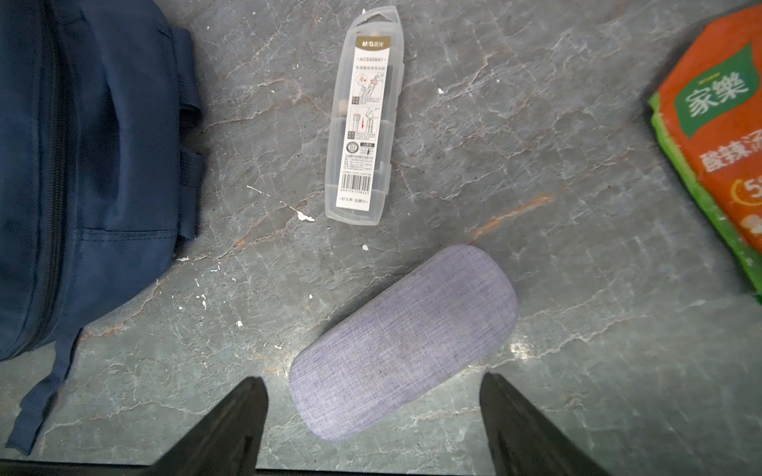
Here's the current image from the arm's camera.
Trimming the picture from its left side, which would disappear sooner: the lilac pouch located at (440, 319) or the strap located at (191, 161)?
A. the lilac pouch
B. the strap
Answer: B
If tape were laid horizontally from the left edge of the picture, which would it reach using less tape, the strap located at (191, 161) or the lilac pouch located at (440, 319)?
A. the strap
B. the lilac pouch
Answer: A
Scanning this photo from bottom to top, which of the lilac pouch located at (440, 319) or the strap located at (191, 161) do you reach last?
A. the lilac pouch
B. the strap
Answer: B
